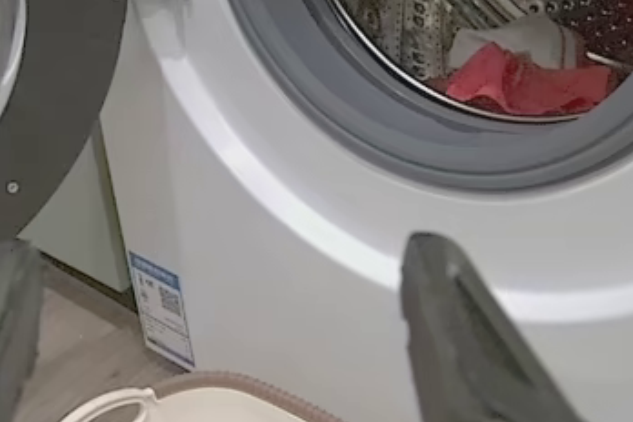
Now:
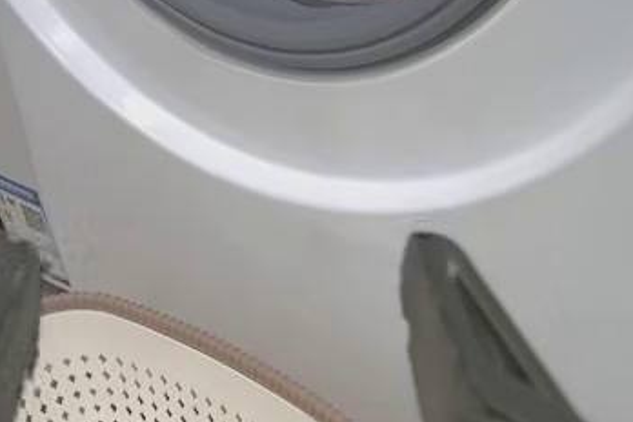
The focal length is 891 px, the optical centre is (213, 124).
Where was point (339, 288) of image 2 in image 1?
hidden
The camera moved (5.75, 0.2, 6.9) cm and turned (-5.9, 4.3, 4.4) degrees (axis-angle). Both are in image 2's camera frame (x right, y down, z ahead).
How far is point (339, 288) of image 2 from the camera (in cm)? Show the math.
Match in image 1: hidden, so can't triangulate
Depth ≈ 55.0 cm
